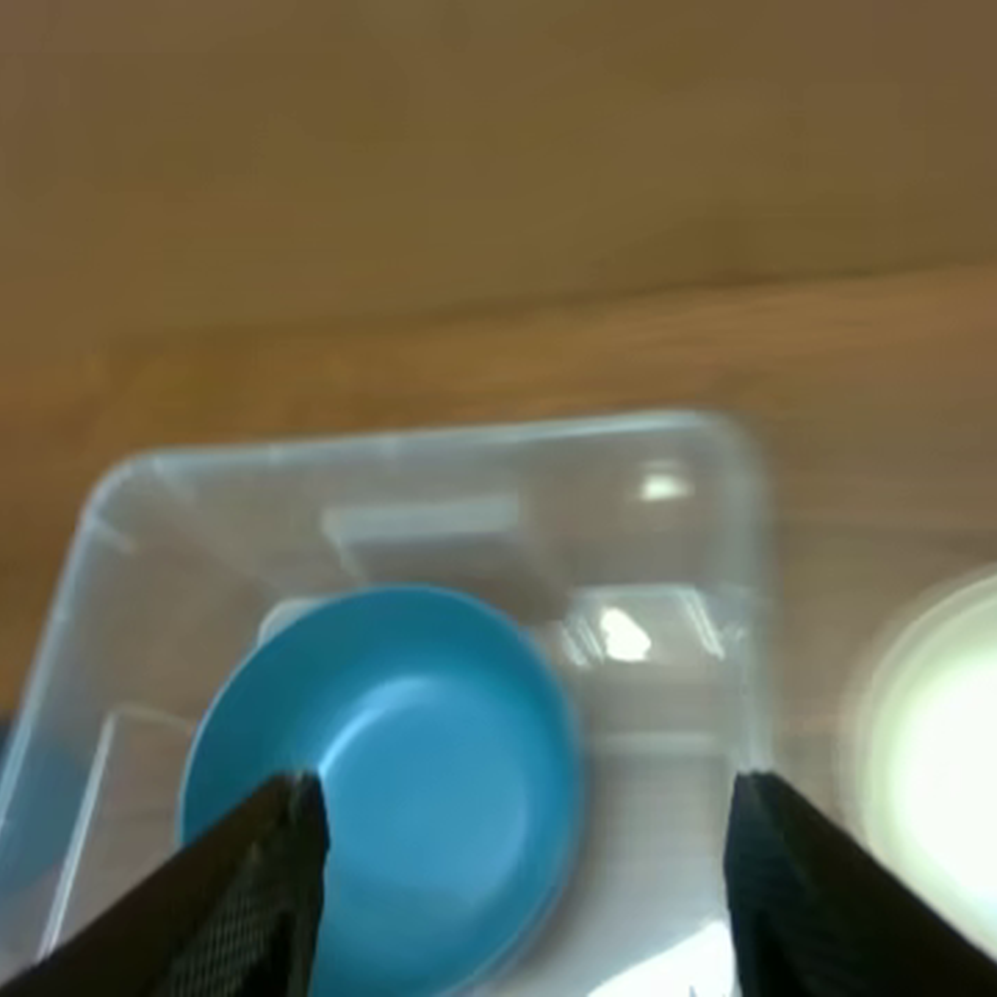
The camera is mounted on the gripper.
Input: How much further along its pointing direction must the tool tip go to reach the level of the container at (582, 522)? No need to be exact.
Output: 0.29m
Input: need to line the fingers up with the container at (582, 522), which way, left or right?
Output: right
